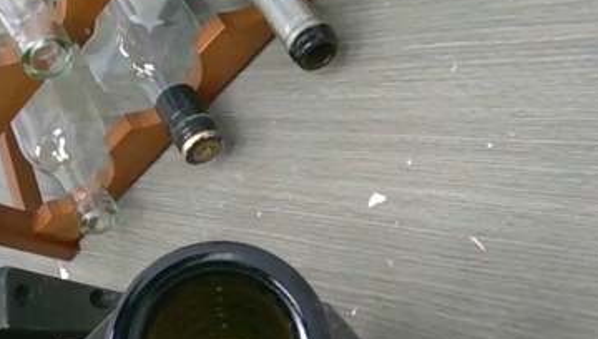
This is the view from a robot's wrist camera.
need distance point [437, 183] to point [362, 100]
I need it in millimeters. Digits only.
74
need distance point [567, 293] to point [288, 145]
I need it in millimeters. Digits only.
191
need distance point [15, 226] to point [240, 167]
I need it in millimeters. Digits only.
176
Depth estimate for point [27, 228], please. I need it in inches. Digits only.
20.2
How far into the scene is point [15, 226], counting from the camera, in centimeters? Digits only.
50.8
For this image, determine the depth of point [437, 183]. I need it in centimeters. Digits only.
38.5
